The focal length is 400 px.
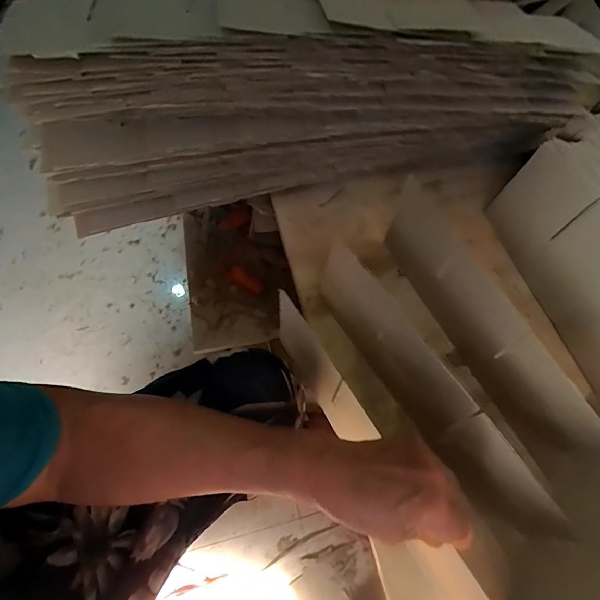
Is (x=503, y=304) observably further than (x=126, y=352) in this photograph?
No

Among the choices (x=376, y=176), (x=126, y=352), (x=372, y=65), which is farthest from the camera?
(x=126, y=352)

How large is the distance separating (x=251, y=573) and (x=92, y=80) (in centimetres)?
75.0

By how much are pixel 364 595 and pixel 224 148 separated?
0.71m

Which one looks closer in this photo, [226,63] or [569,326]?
[226,63]

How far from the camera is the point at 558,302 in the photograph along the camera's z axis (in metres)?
0.53

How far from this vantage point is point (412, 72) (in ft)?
1.66

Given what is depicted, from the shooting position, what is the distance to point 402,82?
515 mm

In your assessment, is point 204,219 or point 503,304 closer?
point 503,304

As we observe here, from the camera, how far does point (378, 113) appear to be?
0.54 meters

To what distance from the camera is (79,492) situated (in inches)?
11.47

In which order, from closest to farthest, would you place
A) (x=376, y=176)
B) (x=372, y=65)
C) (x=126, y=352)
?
(x=372, y=65) < (x=376, y=176) < (x=126, y=352)

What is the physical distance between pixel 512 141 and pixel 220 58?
44.0 cm

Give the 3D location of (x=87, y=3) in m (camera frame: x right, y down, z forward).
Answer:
(-0.267, -0.371, 0.512)

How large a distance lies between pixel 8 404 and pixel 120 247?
746 mm

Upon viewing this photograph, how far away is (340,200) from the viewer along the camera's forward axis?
0.63 m

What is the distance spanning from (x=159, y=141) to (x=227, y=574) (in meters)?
0.69

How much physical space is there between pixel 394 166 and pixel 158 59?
0.35 metres

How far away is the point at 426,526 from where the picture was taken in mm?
253

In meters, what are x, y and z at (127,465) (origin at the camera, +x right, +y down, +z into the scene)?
(-0.120, 0.115, 0.275)

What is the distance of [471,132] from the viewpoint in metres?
0.60

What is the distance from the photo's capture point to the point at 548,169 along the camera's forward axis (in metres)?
0.52

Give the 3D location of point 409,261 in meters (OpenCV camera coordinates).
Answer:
(0.147, -0.051, 0.542)
